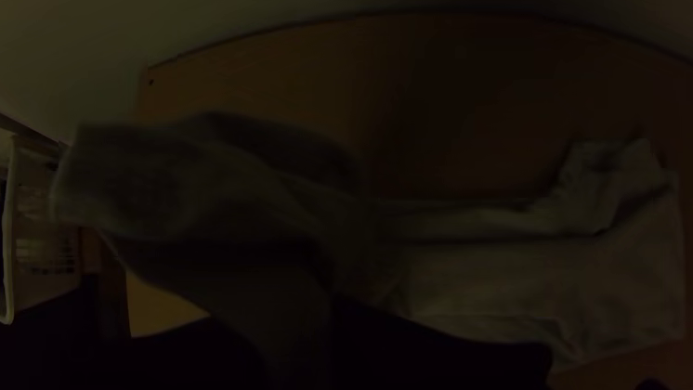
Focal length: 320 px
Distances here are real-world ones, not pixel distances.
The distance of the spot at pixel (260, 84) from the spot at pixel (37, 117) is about 49.4 centimeters.
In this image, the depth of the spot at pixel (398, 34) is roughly 30.2 centimeters.
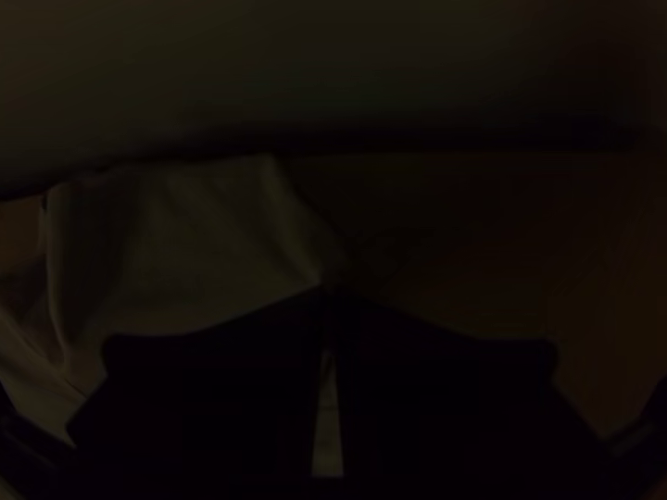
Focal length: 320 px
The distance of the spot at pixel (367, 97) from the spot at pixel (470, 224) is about 7.8 centimeters.
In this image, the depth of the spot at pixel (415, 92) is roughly 13.9 centimeters.
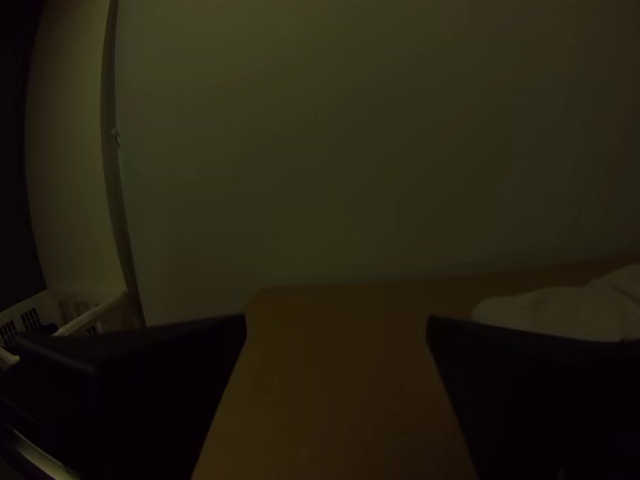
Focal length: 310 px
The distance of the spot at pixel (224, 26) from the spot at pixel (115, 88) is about 34.4 centimeters.
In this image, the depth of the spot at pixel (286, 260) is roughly 61.7 centimeters.
